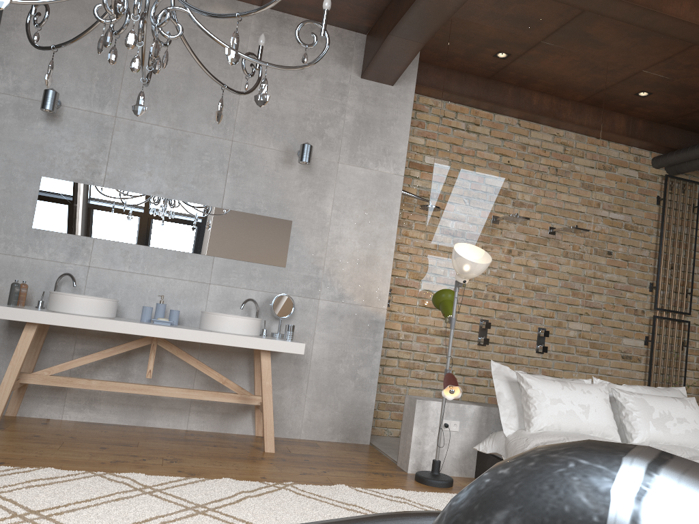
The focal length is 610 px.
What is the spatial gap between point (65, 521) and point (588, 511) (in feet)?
8.52

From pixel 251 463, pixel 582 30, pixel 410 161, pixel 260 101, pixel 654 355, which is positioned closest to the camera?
pixel 260 101

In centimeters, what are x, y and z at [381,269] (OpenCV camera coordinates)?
(27, 6, 501)

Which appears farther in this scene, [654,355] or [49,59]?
[654,355]

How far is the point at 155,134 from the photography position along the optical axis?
4580 mm

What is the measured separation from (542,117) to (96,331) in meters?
3.76

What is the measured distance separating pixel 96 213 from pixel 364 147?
7.06 feet

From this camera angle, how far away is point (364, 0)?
4.56m

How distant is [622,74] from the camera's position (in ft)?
16.4

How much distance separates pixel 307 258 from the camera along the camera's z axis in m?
4.84

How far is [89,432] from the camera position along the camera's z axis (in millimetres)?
4012

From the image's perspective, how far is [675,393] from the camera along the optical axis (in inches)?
182

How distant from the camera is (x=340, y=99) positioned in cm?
500

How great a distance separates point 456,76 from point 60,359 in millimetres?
3567

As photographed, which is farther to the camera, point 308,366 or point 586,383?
point 308,366

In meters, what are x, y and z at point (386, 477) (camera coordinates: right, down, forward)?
(0.24, 1.39, 3.88)

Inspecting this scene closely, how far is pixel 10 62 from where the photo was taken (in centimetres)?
434

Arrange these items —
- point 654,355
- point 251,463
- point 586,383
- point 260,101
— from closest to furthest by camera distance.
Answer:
point 260,101, point 251,463, point 586,383, point 654,355

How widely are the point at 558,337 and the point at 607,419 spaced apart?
0.81m

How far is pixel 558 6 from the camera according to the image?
14.1ft

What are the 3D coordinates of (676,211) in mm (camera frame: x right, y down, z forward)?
(2748, -421, 5082)

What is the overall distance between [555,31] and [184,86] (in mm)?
2883

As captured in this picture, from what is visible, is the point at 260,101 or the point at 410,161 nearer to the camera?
the point at 260,101
